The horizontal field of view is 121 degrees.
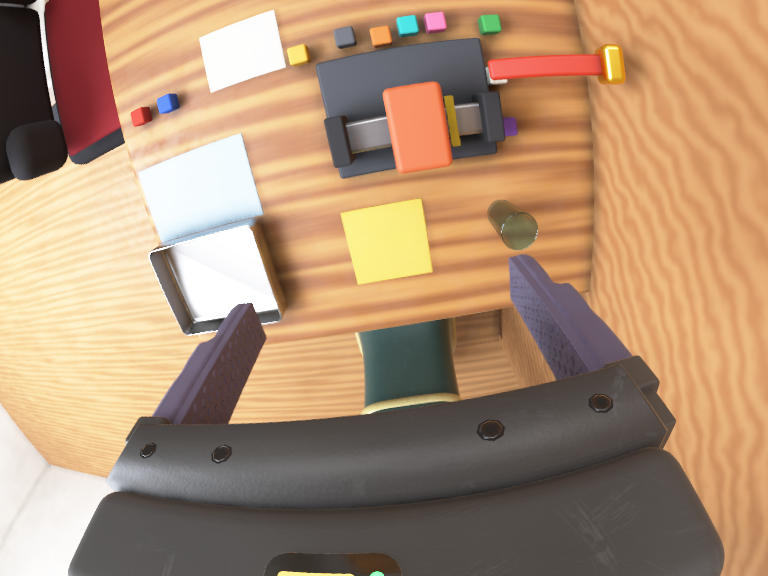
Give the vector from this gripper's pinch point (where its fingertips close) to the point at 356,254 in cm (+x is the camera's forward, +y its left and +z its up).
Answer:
(44.4, 4.4, 6.0)

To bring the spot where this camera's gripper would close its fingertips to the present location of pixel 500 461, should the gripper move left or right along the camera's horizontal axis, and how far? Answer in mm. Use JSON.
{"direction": "right", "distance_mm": 20}

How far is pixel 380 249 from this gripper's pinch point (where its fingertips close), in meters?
0.445

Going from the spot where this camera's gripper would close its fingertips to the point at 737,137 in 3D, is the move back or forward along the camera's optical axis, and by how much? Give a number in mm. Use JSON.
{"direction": "forward", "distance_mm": 53}

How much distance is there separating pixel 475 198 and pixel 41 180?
206.7cm

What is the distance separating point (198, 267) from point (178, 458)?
2.059 ft

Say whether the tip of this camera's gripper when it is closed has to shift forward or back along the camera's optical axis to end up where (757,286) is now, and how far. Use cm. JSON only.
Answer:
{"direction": "forward", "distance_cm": 6.5}

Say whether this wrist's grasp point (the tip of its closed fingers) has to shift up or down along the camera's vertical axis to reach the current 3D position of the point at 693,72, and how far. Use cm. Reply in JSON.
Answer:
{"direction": "up", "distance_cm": 23.2}

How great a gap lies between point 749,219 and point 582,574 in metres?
0.390

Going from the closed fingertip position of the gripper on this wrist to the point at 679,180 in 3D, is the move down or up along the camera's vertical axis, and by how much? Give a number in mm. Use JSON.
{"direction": "up", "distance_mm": 132}

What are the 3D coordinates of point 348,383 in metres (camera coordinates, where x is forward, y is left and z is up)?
(1.739, 0.175, -0.470)

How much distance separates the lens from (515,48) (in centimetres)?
44.0

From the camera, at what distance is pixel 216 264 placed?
1.983 ft

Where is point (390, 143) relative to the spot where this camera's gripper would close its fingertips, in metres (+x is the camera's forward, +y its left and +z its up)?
(0.306, -0.010, 0.198)

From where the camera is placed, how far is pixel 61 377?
184.4 centimetres

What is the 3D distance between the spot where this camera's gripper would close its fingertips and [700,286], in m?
0.404

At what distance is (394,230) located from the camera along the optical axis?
577 millimetres

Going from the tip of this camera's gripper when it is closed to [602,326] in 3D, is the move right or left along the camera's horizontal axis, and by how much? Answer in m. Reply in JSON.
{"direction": "right", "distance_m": 0.064}

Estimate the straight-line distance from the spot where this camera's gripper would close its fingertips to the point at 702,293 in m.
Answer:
0.404

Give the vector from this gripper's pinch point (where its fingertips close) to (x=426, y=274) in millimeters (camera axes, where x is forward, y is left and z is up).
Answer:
(463, -74, 28)
